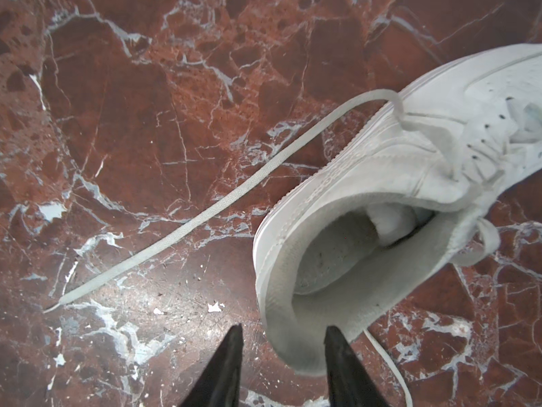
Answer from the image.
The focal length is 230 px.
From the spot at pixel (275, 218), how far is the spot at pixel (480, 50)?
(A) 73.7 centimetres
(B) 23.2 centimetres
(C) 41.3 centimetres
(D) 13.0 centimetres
(B) 23.2 centimetres
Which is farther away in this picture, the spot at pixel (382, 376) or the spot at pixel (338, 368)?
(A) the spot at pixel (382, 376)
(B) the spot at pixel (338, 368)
(A) the spot at pixel (382, 376)
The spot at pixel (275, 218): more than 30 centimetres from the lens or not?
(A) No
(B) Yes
(A) No
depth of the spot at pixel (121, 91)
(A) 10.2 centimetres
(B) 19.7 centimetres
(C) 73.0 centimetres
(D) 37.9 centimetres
(B) 19.7 centimetres
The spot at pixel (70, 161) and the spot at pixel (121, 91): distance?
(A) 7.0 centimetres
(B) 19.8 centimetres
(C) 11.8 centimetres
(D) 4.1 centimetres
(A) 7.0 centimetres
